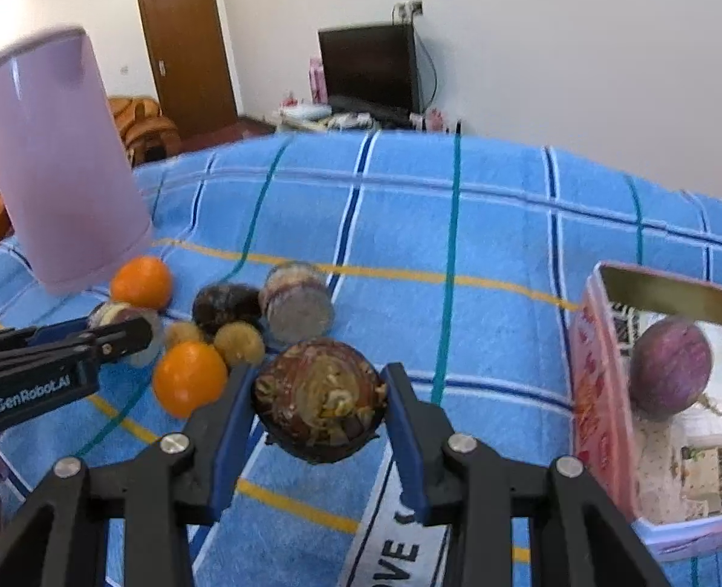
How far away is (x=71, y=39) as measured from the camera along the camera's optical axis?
6.41 inches

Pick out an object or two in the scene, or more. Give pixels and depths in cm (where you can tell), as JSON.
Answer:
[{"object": "purple fruit", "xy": [669, 368]}, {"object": "pink box", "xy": [599, 399], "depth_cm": 13.4}]

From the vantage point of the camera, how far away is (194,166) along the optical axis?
342 mm

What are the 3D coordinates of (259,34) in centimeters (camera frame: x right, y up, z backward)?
(-87.2, 241.3, -274.8)

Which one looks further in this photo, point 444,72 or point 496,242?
point 444,72

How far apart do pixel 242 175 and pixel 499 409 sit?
0.28 m

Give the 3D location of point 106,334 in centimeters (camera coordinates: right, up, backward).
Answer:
(-12.2, -2.1, -14.8)

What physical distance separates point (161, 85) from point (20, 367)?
445.0 centimetres

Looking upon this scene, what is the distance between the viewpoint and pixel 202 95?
3573 mm

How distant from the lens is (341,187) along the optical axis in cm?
28.7

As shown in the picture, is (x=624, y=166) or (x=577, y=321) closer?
(x=577, y=321)

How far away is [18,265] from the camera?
0.899 feet

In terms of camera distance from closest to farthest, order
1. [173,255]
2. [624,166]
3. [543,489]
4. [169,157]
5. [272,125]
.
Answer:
[543,489] → [173,255] → [624,166] → [169,157] → [272,125]

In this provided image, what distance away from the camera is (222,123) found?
12.809ft

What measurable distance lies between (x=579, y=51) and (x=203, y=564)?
1.44 m

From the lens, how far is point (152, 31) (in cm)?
282.6

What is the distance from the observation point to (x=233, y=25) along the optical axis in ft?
10.34

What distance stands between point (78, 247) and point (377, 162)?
0.27 m
